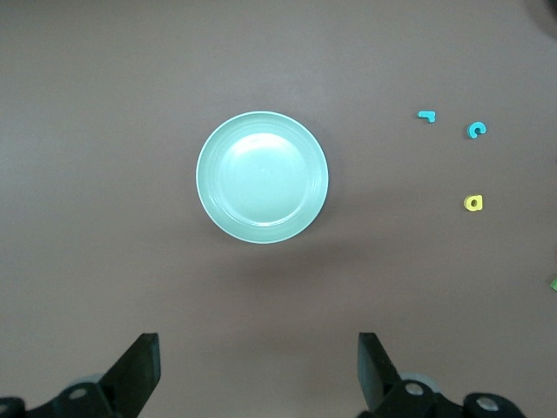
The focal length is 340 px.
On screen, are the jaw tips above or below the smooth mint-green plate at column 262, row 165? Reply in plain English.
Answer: In the image, the jaw tips are below the smooth mint-green plate at column 262, row 165.
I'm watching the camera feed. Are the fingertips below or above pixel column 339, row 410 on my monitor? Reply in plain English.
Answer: The fingertips appear above pixel column 339, row 410 in the camera image.
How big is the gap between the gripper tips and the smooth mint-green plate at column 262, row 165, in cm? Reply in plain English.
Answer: Close to 38.0 centimetres.
